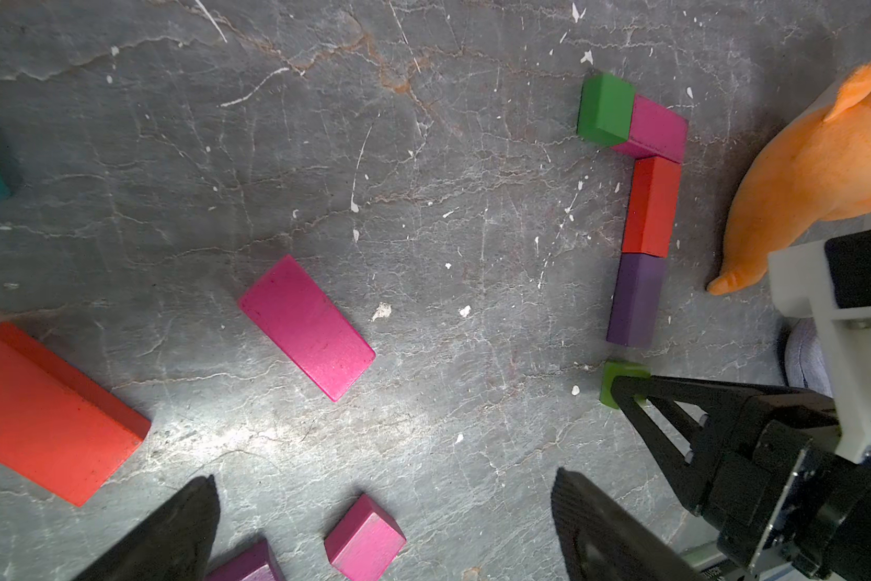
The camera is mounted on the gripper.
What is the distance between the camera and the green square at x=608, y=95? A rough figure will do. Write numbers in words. eight inches
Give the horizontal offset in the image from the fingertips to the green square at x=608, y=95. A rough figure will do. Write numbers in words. right: five inches
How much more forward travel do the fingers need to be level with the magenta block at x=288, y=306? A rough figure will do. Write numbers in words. three inches
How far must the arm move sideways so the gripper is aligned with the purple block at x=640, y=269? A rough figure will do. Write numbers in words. right: seven inches
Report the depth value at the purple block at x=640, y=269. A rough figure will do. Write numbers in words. nine inches
